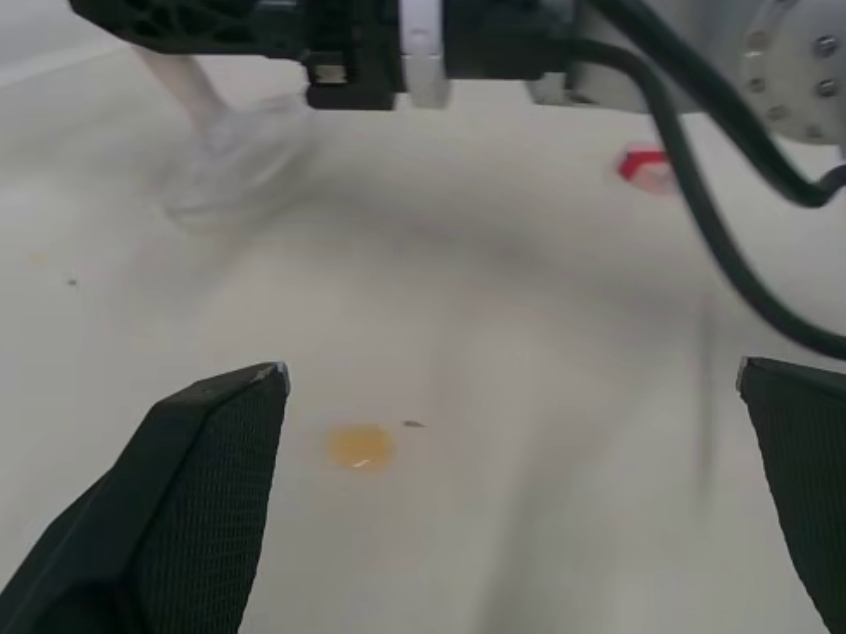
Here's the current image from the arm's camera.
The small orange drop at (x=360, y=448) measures 0.018 m across.
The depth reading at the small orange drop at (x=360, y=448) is 0.193 m.
